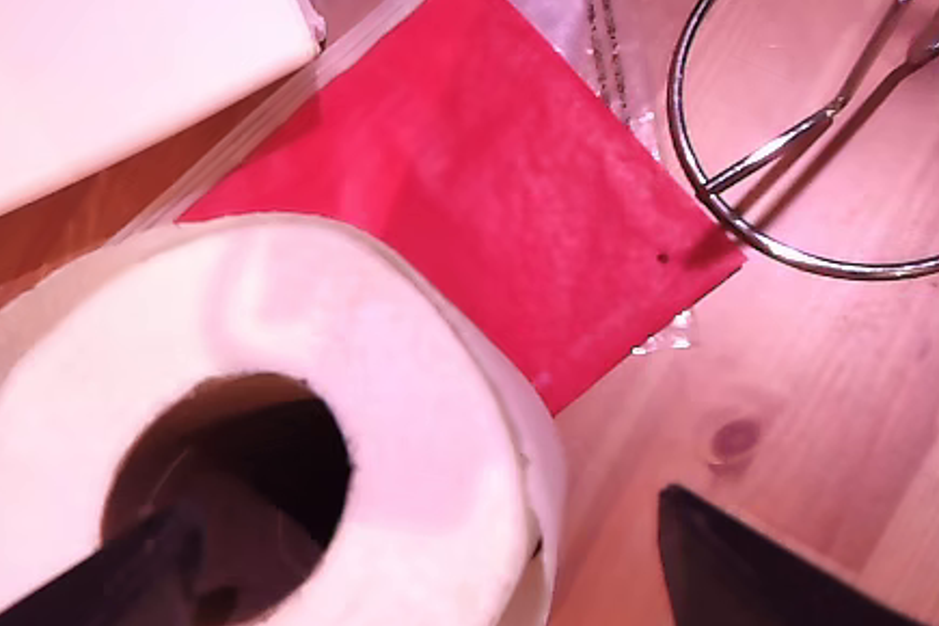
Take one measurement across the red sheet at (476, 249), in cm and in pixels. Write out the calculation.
Physical span ~ 15.5 cm
Edge pixels: (324, 86), (596, 379)
Span in pixels = sqrt((596 - 324)**2 + (379 - 86)**2) = 400 px
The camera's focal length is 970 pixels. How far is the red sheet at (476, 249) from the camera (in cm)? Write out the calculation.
Depth = focal length * physical span / span in pixels = 970 * 15.5 / 400 = 37.6 cm
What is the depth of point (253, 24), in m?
0.33
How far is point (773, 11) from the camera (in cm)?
36.3
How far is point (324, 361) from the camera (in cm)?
15.7
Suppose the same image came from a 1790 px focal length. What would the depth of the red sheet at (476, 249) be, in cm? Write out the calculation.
Depth = focal length * physical span / span in pixels = 1790 * 15.5 / 400 = 69.4 cm
